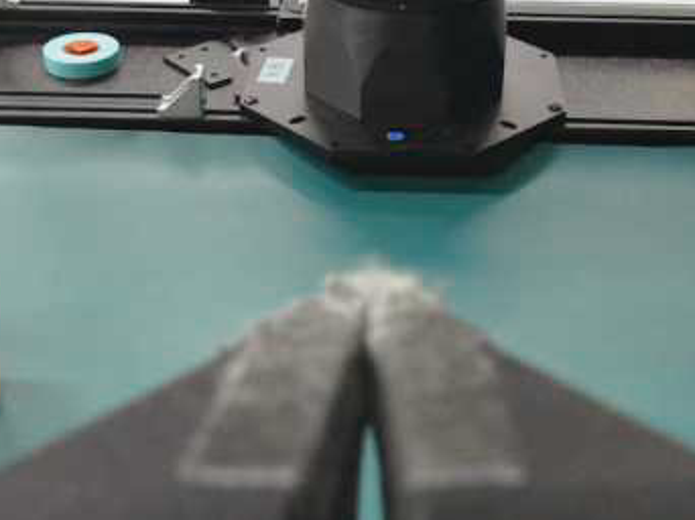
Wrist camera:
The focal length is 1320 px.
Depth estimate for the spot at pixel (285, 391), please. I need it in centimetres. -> 11.5 cm
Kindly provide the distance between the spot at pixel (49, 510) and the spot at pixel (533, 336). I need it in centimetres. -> 59.3 cm
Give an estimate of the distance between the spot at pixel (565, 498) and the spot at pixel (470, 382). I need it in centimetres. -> 2.8 cm
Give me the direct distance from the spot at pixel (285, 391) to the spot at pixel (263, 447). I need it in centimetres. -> 1.5 cm
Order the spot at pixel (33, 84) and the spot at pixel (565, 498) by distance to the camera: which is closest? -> the spot at pixel (565, 498)
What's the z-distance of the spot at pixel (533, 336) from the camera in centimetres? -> 66.8 cm
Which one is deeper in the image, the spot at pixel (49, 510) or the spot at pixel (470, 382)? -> the spot at pixel (470, 382)
